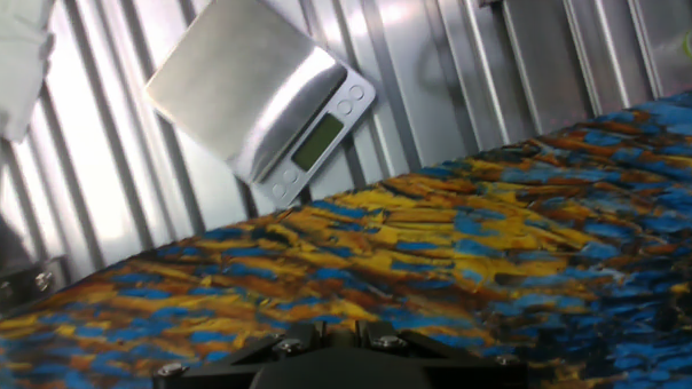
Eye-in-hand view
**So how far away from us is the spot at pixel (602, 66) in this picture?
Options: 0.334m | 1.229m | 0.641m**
0.334m

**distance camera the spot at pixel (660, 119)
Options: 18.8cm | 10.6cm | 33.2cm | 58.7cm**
33.2cm

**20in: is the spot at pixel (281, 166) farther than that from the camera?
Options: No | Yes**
No

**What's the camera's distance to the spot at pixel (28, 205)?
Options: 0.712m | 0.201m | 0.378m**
0.378m

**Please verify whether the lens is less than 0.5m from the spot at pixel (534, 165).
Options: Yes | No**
Yes

